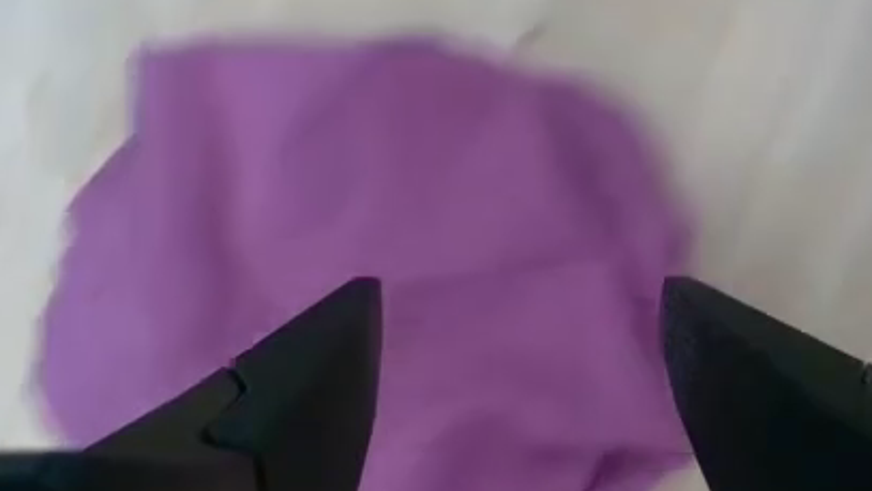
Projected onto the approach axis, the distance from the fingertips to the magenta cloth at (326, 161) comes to 6.7cm.
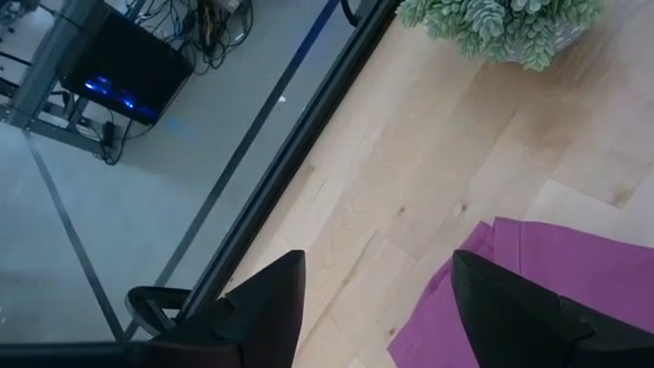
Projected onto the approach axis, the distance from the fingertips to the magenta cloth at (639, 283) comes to 6.7cm.
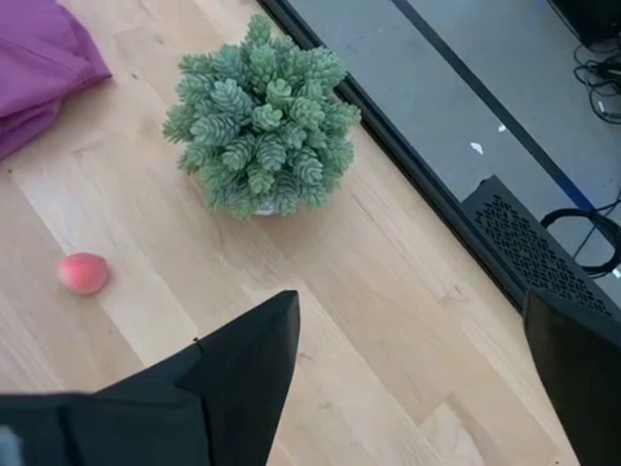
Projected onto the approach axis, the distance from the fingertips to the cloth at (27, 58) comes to 29.7cm.
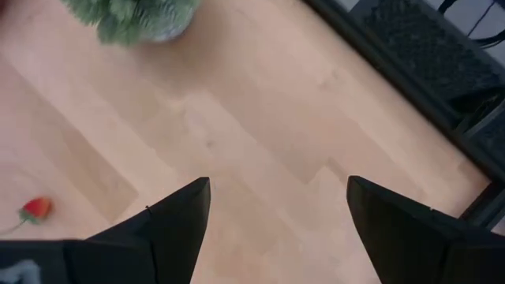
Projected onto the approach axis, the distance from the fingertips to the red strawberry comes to 14.8cm.
